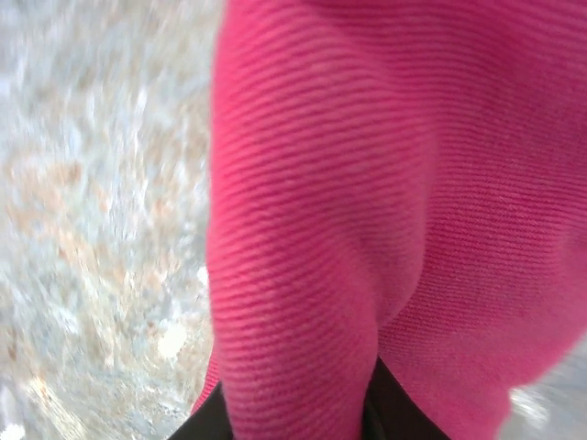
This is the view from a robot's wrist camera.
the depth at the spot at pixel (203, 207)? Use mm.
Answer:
205 millimetres
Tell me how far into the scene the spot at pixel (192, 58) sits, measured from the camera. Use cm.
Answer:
19.5 centimetres
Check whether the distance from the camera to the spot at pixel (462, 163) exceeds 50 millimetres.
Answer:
Yes
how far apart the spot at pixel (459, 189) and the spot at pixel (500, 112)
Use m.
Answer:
0.020 metres
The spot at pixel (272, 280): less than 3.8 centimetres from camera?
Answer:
No
